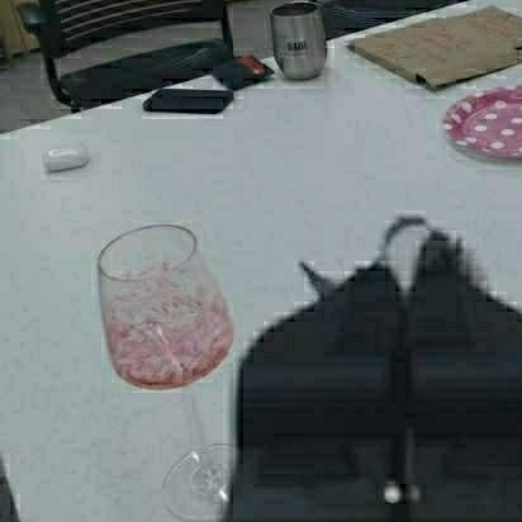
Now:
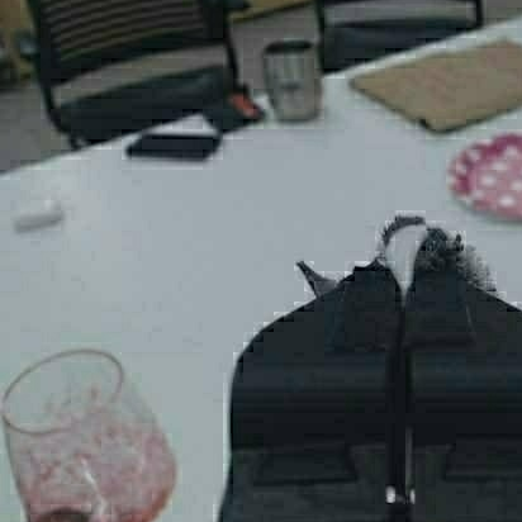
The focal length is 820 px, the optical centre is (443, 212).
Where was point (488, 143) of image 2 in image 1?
[480, 97]
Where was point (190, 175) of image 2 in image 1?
[204, 127]
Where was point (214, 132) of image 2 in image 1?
[225, 90]
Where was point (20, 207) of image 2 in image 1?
[52, 152]
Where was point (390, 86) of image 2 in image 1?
[389, 47]
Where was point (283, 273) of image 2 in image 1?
[297, 205]
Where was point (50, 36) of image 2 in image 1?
[53, 9]
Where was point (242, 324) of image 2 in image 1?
[263, 247]
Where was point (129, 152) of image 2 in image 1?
[147, 106]
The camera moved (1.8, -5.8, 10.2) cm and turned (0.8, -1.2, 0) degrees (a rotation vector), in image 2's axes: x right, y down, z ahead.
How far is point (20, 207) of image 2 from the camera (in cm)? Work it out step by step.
In image 1: (52, 152)
Lens distortion: small
Without the rotation = (52, 152) rotated by (-0.8, 1.2, 0) degrees = (73, 164)
Shift in x = 73 - 20 = 53 px
Pixels from centre = 73 - 443 = -370 px
Depth = (focal length · move right - pixels from centre · move ahead) / shift = (820 · 1.8 - (-370) · 10.2) / 53 = (1476 - (-3774)) / 53 = 5250 / 53 = 99.1 cm
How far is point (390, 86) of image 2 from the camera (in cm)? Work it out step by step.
In image 1: (389, 47)
Lens distortion: small
Without the rotation = (389, 47) rotated by (-0.8, 1.2, 0) degrees = (406, 59)
Shift in y = 59 - 86 = -27 px
Pixels from centre = 59 - 212 = -153 px
Depth = (focal length · move down - pixels from centre · move ahead) / shift = (820 · (-5.8) - (-153) · 10.2) / (-27) = (-4756 - (-1560.6)) / (-27) = -3195.4 / (-27) = 118.3 cm
